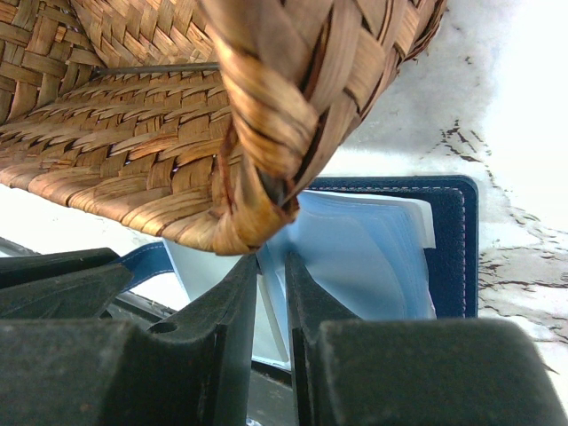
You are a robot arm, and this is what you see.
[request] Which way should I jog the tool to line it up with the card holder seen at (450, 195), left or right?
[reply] right
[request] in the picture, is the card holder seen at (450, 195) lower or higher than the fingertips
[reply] higher
